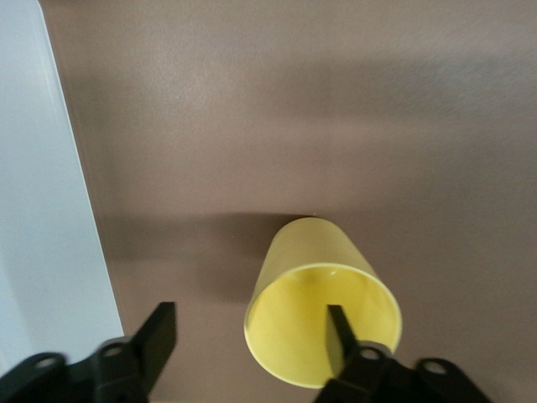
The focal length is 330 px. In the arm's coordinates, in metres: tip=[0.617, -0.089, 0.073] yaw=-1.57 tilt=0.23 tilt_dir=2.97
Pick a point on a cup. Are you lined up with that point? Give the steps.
Cup: pixel (286, 327)
Going straight down, the gripper lands at: (250, 328)
Offset right in the image: about 0.019 m
Offset up in the image: about -0.022 m
Image right, in the arm's axes = (cos(yaw), sin(yaw)) = (cos(-1.57), sin(-1.57)) = (0.001, -1.000)
Image up, in the arm's axes = (-sin(yaw), cos(yaw)) = (1.000, 0.001)
Move = offset right * image right + offset up * image up = 0.019 * (0.001, -1.000) + (-0.022) * (1.000, 0.001) = (-0.022, -0.019) m
Target = tip + move = (0.617, -0.089) + (-0.022, -0.019) = (0.595, -0.108) m
Distance to move = sqrt((-0.022)^2 + (-0.019)^2) = 0.029 m
Lined up (within 0.02 m)? 0.029 >= 0.02, so no
